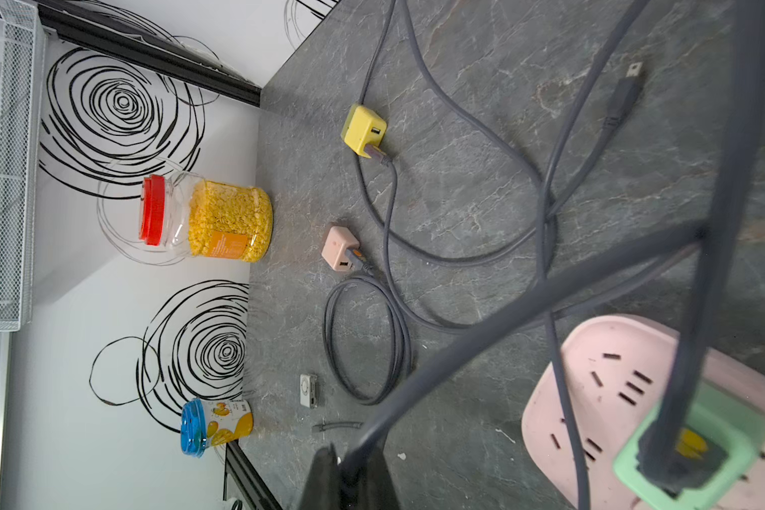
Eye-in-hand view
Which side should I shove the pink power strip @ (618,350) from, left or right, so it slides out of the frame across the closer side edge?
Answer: Left.
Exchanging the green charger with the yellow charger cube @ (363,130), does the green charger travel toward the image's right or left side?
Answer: Left.
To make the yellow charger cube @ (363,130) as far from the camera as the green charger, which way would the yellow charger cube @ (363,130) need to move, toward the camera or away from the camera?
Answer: Toward the camera.
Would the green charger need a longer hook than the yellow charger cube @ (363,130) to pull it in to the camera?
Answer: No.
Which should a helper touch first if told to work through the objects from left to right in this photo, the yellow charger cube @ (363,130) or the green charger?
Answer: The yellow charger cube.
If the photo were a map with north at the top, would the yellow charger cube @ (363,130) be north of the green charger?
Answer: Yes.
